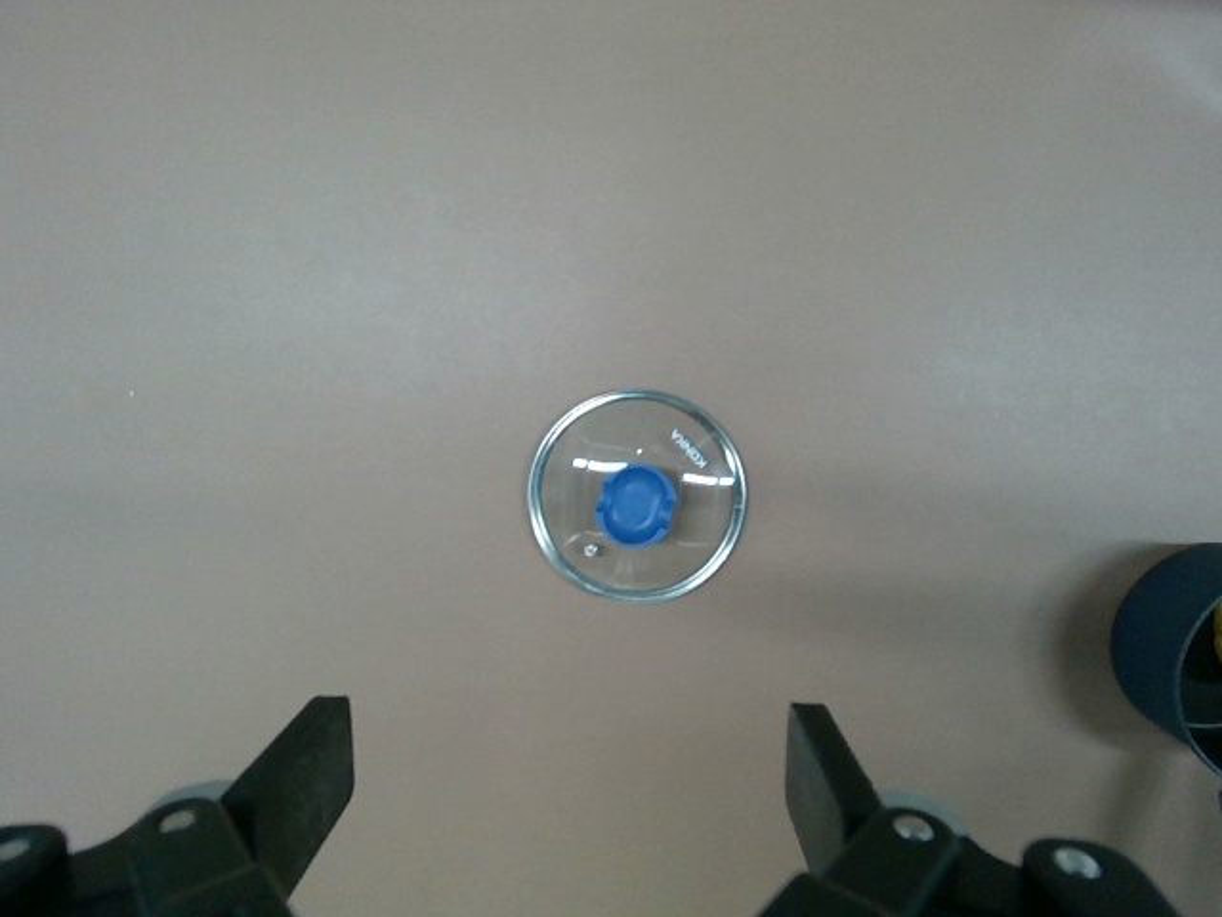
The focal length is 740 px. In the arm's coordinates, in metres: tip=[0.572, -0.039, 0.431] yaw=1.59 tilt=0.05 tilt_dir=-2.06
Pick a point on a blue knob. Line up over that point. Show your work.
Blue knob: pixel (638, 497)
Spot straight below the gripper: (625, 520)
Error right in the image ≈ 0.010 m
Error up in the image ≈ 0.016 m
Image right, in the arm's axes = (cos(yaw), sin(yaw)) = (cos(1.59), sin(1.59)) = (-0.019, 1.000)
Image up, in the arm's axes = (-sin(yaw), cos(yaw)) = (-1.000, -0.019)
Move = error right × image right + error up × image up = 0.010 × (-0.019, 1.000) + 0.016 × (-1.000, -0.019) = (-0.016, 0.010) m
Goal = tip + move = (0.572, -0.039) + (-0.016, 0.010) = (0.556, -0.029) m
Length of the move = √((-0.016)² + 0.010²) = 0.019 m
Lined up already (within 0.02 m)? 0.019 < 0.02, so yes
